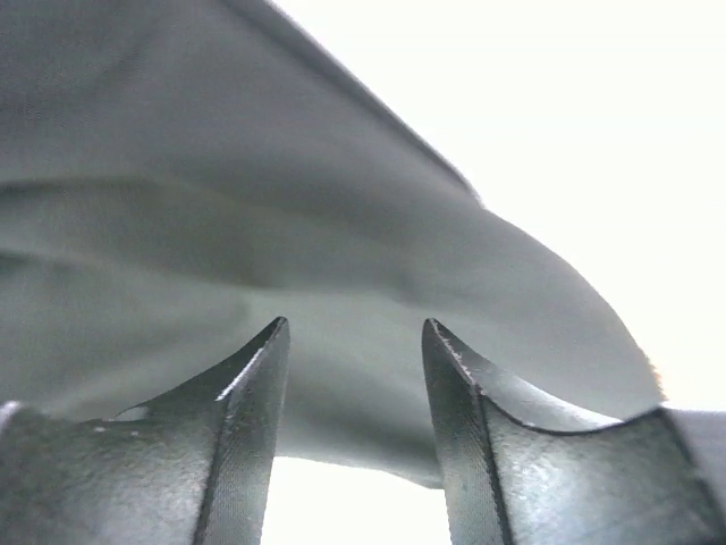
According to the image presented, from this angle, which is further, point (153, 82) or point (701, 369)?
point (701, 369)

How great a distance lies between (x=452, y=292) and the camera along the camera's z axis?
7.72 inches

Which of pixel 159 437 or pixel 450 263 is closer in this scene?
pixel 159 437

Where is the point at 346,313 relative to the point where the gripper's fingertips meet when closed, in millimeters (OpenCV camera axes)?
(-4, -1, 43)

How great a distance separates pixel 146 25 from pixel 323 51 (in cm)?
4.6

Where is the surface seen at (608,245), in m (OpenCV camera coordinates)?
(0.118, -0.014, 0.213)

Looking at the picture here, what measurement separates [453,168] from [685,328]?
231mm

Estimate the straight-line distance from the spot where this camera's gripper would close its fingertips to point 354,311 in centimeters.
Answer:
4.3

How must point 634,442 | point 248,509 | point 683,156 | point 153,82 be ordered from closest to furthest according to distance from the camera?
point 634,442 < point 248,509 < point 153,82 < point 683,156

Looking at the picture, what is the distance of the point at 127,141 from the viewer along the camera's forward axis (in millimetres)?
128

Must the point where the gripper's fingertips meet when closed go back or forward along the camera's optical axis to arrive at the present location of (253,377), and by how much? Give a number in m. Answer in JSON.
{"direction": "back", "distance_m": 0.051}

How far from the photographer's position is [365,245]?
0.171 meters

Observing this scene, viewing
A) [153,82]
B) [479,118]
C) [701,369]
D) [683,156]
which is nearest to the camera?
[153,82]

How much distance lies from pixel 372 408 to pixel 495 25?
188 mm

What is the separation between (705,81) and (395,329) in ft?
0.497

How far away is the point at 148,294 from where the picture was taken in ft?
0.528

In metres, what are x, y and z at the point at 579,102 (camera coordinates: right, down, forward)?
(0.075, -0.060, 0.155)

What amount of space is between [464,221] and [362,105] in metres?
0.064

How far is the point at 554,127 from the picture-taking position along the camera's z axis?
6.31 inches

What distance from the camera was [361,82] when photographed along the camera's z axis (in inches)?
5.28

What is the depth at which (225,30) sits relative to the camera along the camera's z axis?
0.385 ft

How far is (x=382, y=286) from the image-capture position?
7.20 inches

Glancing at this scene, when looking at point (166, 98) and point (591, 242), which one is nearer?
point (166, 98)

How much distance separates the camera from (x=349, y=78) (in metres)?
0.133

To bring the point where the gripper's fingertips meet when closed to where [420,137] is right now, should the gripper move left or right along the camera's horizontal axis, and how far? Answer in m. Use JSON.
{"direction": "right", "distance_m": 0.022}

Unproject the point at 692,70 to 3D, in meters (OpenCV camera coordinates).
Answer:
(0.116, -0.072, 0.156)

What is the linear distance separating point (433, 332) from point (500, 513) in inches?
2.53
